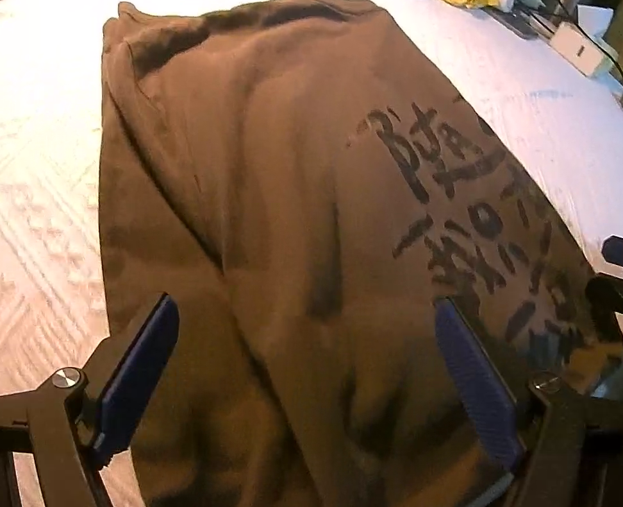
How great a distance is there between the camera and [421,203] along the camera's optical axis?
0.642ft

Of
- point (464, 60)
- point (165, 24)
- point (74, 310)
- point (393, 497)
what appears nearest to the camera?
point (393, 497)

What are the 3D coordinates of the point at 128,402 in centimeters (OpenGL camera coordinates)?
(-4.1, -3.5, -7.9)

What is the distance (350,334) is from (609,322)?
0.603 feet

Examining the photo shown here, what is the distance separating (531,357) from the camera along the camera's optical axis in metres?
0.16

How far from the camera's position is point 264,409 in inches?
5.26

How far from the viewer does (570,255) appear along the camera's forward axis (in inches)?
7.96

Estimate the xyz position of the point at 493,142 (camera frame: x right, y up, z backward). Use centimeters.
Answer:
(12.5, 7.2, -24.1)

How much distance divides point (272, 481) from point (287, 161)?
13.4 centimetres

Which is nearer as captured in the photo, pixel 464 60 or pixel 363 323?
pixel 363 323

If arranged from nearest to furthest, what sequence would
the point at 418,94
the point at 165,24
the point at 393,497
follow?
the point at 393,497
the point at 165,24
the point at 418,94

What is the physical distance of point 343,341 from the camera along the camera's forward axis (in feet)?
0.44

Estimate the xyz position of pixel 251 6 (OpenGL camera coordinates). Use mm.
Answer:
(-45, 182, -249)

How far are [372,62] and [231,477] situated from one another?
27.0cm

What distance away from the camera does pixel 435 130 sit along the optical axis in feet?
0.77

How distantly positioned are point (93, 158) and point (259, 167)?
90mm

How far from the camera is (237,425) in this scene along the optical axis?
5.05 inches

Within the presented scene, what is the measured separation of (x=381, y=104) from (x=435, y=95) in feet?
0.17

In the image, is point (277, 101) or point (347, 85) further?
point (347, 85)

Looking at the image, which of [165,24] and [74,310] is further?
[165,24]

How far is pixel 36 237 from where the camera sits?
14.6 centimetres

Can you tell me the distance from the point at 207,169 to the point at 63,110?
0.11 m

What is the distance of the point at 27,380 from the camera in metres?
0.12
